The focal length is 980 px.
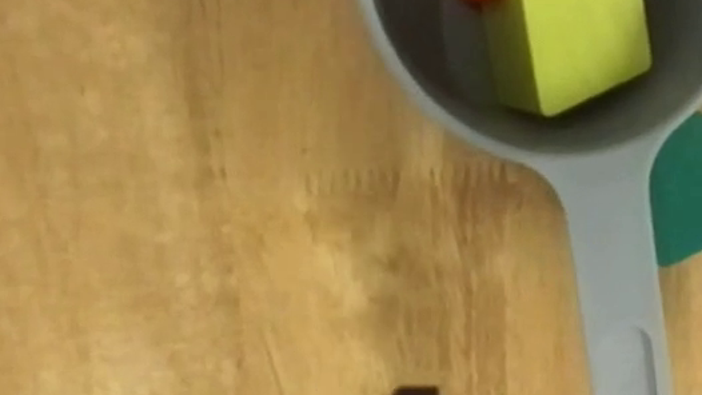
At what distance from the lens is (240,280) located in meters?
0.264

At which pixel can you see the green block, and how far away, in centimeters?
(699, 190), 22.2 centimeters

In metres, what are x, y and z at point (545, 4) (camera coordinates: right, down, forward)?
(0.042, -0.042, 0.215)

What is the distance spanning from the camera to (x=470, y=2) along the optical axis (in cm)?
23.3

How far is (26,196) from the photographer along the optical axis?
0.258 meters

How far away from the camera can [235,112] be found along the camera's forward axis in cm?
25.7

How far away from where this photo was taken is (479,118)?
8.75 inches

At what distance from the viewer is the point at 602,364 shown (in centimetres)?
21.2

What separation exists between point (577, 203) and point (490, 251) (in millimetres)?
65

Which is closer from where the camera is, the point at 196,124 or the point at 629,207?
the point at 629,207

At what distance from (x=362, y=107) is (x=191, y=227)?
53mm

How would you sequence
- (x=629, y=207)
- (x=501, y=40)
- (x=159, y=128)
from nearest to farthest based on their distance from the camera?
1. (x=629, y=207)
2. (x=501, y=40)
3. (x=159, y=128)

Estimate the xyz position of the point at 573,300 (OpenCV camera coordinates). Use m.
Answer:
(0.062, 0.029, 0.269)

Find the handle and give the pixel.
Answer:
(618, 308)

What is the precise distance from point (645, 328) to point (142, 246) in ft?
0.423

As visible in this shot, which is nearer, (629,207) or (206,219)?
(629,207)

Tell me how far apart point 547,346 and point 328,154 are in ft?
0.266

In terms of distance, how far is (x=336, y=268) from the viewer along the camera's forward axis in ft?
0.868

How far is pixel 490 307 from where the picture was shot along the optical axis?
0.269 metres
